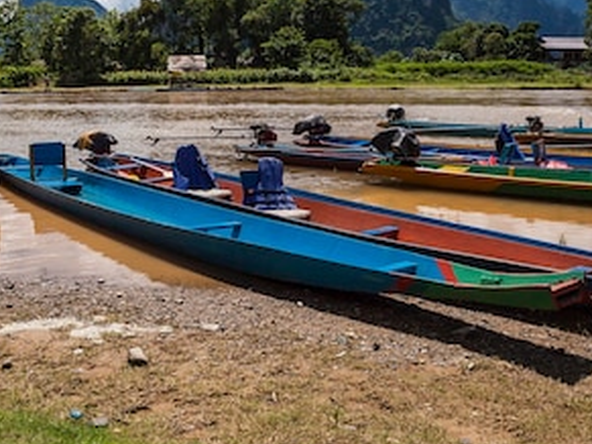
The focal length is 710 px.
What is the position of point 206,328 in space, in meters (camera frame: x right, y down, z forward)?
(-0.93, 1.09, 7.34)

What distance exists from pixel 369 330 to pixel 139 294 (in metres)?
2.97

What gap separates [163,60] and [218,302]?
73757 millimetres

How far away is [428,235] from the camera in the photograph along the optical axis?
939cm

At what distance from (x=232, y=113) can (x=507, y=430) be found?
3458cm

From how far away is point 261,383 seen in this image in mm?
5882

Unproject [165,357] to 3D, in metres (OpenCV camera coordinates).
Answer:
(-1.18, 1.22, 6.46)

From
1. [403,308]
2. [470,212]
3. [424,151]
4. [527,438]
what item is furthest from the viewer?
[424,151]

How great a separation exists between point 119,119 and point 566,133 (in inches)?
861

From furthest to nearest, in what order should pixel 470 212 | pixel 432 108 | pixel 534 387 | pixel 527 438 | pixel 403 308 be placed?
pixel 432 108
pixel 470 212
pixel 403 308
pixel 534 387
pixel 527 438

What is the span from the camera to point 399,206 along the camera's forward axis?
1474cm

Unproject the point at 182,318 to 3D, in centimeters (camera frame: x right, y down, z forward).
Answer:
(-124, 104, 769)

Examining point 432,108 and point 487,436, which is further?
point 432,108

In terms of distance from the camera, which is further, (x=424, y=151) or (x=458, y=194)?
(x=424, y=151)

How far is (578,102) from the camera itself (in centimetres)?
4284

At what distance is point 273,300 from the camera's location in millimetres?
8374

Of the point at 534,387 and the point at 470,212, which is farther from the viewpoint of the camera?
the point at 470,212

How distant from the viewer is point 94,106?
4435cm

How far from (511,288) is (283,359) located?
2.12 metres

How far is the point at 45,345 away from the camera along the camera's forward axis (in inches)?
266

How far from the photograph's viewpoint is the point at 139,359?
6235 mm

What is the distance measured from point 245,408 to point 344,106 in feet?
125

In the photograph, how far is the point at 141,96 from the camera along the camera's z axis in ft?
175
